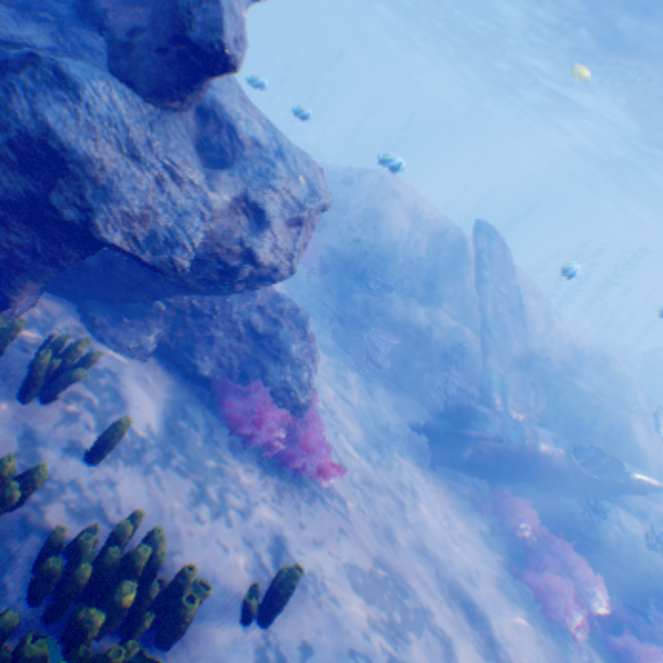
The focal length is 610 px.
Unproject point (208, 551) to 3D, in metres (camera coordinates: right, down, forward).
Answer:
(-1.18, 2.10, 6.33)

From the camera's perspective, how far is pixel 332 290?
16.7 m

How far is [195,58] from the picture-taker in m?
5.31

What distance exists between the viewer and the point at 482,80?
46.2 meters

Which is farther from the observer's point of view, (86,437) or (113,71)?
(86,437)

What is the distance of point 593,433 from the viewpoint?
53.1 ft

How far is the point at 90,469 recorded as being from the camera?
6.20m

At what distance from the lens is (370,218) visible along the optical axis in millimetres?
18033

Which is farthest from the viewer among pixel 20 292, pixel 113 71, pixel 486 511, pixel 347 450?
pixel 486 511

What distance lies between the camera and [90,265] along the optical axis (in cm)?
741

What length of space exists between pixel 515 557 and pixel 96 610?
31.2 ft

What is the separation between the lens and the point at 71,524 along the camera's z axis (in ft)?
18.5

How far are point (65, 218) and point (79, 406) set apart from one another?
214 centimetres

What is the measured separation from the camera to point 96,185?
5511mm

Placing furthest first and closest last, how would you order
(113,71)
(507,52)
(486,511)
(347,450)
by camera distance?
(507,52), (486,511), (347,450), (113,71)

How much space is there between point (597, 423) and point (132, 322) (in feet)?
42.7

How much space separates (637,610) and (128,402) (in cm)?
1063

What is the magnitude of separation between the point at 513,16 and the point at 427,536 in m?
26.5

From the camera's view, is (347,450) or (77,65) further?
(347,450)

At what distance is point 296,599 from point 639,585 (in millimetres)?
9883

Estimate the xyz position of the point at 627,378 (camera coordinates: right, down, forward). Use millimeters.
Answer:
(10435, 1539, 21217)

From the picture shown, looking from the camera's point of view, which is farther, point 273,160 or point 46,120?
point 273,160

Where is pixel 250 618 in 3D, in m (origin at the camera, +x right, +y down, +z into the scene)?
(-0.69, 2.48, 5.76)
